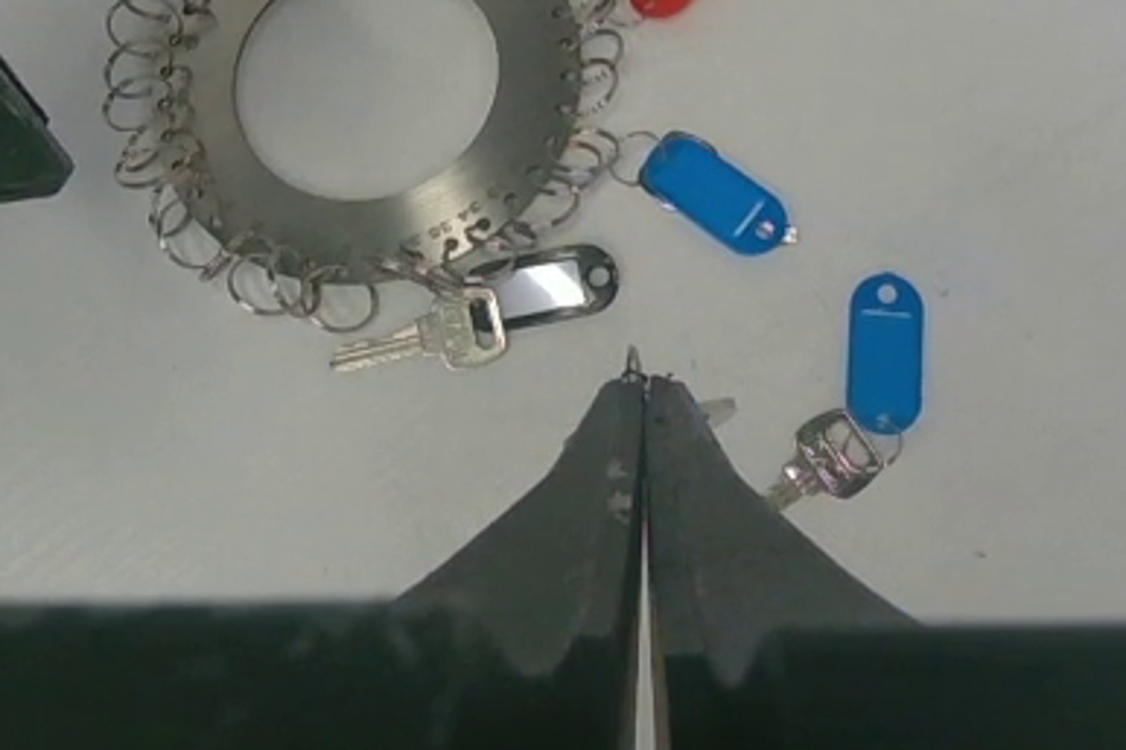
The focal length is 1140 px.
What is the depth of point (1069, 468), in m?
0.332
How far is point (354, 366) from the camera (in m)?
0.341
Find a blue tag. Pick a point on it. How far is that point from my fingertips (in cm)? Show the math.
Where the fingertips would meet: at (643, 406), depth ≈ 14.9 cm
Blue tag: at (888, 307), depth ≈ 34.3 cm
Ahead = object depth - fingertip depth = 34.3 - 14.9 = 19.4 cm
Right of the fingertips ≈ 7.2 cm
Down from the fingertips ≈ -0.7 cm
Straight-line distance = sqrt(ahead^2 + right^2 + down^2) = sqrt(19.4^2 + 7.2^2 + (-0.7)^2) = 20.7 cm
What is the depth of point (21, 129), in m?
0.281
